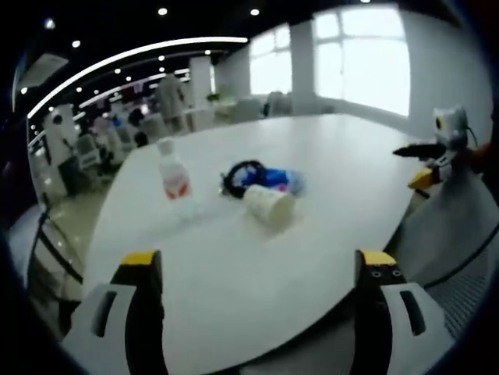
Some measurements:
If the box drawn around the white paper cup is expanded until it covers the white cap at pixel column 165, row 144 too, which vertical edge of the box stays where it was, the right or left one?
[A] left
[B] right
[B]

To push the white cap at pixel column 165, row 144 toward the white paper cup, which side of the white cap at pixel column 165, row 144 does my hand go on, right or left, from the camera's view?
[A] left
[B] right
[A]

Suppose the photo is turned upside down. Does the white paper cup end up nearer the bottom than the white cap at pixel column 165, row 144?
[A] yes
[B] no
[B]

